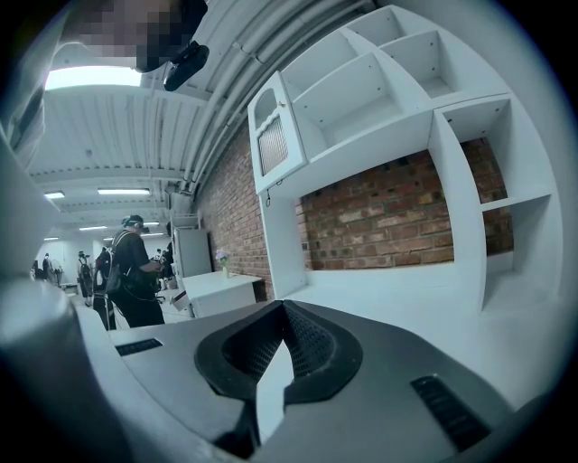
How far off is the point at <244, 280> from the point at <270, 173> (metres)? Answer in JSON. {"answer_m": 0.956}
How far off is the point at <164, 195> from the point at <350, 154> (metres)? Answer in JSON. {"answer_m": 4.230}
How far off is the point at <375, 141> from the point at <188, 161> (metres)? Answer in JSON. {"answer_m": 2.336}
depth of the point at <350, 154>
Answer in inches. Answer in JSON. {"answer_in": 15.1}
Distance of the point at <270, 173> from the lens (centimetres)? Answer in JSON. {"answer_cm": 53.3}
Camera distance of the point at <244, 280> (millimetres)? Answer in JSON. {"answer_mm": 1136}
